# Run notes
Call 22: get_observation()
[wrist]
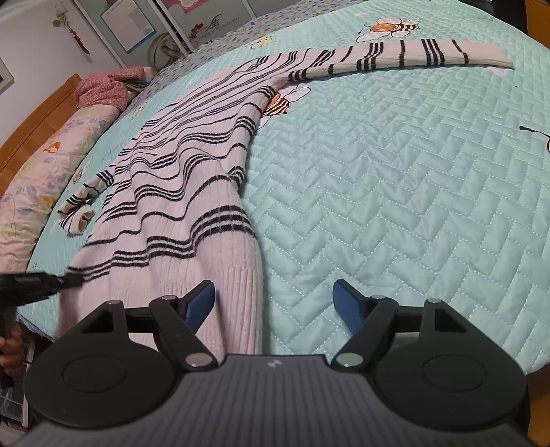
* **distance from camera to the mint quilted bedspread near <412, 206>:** 15.3 cm
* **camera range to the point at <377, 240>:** 15.2 cm
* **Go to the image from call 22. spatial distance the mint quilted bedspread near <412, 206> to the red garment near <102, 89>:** 163.0 cm
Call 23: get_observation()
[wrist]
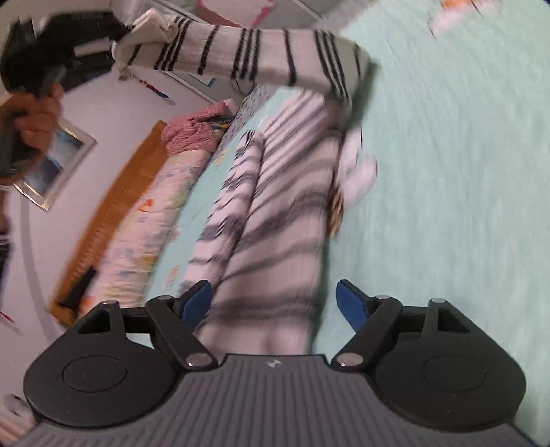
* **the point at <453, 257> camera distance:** 9.4 cm
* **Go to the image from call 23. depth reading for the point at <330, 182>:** 21.3 cm
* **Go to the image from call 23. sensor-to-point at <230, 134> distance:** 116.7 cm
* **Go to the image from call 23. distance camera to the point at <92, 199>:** 152.8 cm
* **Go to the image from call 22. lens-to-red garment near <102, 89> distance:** 107.6 cm
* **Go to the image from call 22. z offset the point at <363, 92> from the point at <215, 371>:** 20.1 cm
